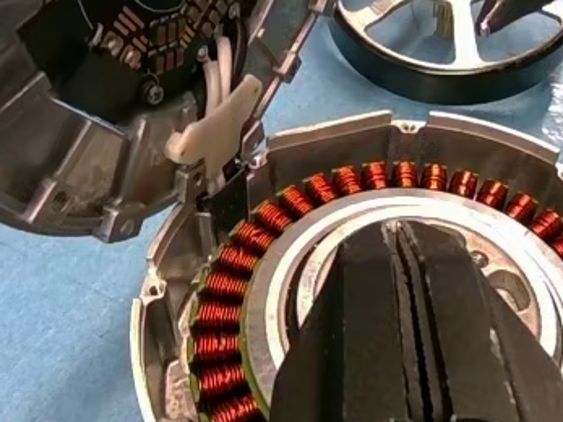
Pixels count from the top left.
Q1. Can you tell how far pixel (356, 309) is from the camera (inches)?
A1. About 3.0 inches.

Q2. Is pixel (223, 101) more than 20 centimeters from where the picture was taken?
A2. No.

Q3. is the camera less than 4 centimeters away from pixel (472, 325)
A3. No.

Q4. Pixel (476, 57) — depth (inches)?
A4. About 7.1 inches.

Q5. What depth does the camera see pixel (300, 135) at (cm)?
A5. About 13.3 centimeters.

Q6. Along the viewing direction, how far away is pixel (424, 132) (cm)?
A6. About 13.3 centimeters.

